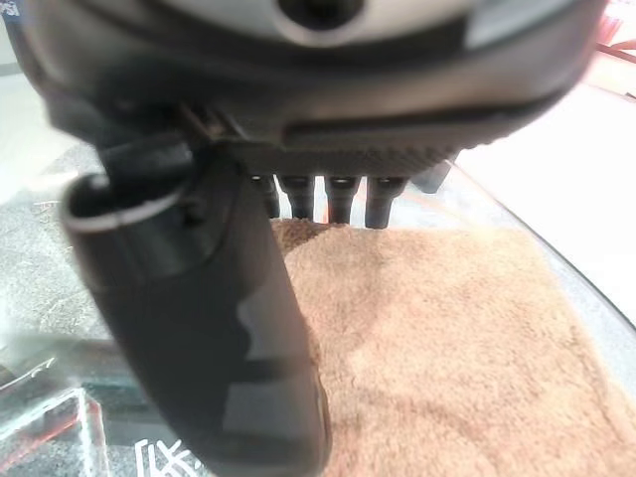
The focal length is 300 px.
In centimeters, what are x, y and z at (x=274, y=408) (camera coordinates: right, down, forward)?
(-1.1, 4.0, 7.4)

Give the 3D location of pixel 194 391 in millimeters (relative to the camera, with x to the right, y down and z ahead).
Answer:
(-26, 30, 63)

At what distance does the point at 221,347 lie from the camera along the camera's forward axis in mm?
60

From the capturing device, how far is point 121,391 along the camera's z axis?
15.0 centimetres

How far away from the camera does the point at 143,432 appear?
0.14 metres

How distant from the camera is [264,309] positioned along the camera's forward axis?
6.4cm

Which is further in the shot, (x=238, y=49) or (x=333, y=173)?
(x=333, y=173)

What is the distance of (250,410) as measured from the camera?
0.07 m

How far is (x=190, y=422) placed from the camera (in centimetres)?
6.7

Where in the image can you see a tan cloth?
(447, 347)

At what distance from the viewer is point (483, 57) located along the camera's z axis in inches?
1.76

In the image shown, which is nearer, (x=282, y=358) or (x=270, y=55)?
(x=270, y=55)

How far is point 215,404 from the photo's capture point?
0.218 ft

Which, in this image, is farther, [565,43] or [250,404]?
[250,404]

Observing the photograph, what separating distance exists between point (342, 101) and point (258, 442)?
0.268 ft

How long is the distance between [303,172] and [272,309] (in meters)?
0.04

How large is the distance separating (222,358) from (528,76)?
75 mm
